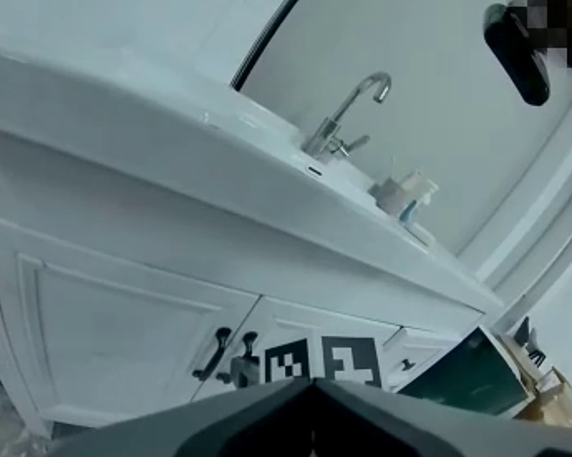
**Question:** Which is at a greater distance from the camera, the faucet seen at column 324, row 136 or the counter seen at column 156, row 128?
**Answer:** That would be the faucet.

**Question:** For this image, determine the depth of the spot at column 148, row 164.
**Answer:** About 5.9 in.

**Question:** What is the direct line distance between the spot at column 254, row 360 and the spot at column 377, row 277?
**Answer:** About 7.5 in apart.

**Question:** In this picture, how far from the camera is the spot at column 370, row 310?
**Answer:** The depth is 13.7 in.

